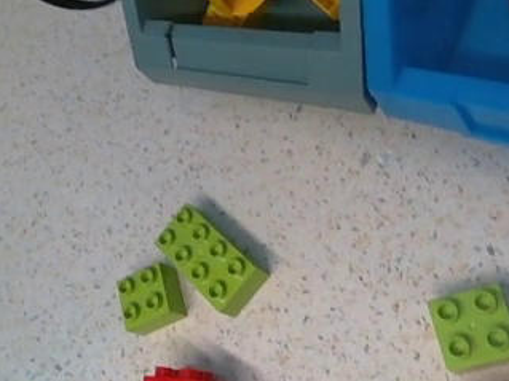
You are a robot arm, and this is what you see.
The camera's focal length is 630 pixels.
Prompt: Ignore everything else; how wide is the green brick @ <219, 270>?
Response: 3.0 cm

